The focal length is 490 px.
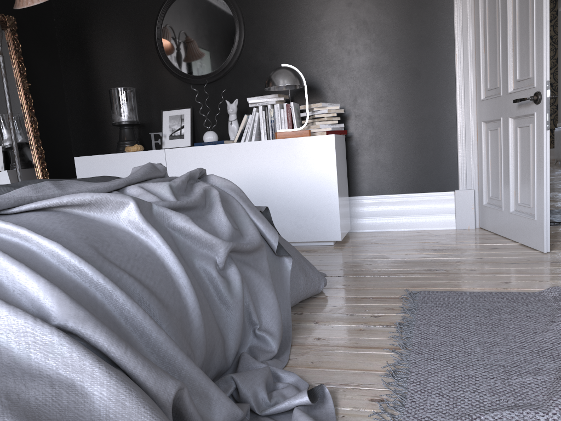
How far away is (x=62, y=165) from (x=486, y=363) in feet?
15.1

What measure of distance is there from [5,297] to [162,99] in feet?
13.4

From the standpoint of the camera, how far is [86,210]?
5.01ft

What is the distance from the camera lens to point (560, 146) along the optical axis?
1048cm

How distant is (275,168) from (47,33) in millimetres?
2907

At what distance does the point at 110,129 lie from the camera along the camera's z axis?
16.5 ft

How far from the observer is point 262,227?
222 cm

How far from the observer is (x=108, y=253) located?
53.7 inches

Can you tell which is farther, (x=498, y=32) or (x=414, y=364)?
(x=498, y=32)

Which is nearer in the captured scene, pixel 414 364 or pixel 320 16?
pixel 414 364

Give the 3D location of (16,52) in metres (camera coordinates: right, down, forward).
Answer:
(-2.41, -1.53, 4.44)

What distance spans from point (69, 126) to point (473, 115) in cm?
400

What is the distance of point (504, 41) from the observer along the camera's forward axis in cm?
345

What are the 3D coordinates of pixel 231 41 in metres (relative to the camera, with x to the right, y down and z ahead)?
(-0.45, -1.66, 4.50)

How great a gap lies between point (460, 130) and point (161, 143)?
277cm

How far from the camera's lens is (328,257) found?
3.51 m

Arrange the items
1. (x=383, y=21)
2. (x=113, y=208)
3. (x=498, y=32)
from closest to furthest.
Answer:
1. (x=113, y=208)
2. (x=498, y=32)
3. (x=383, y=21)

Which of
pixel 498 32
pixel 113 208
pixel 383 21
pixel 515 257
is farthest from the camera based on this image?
pixel 383 21

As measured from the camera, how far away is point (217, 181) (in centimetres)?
236

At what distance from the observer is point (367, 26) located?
4.18 metres

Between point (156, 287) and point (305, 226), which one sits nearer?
point (156, 287)

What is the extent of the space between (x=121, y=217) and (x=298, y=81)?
257cm

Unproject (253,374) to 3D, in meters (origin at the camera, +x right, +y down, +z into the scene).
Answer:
(-0.08, 0.48, 1.52)
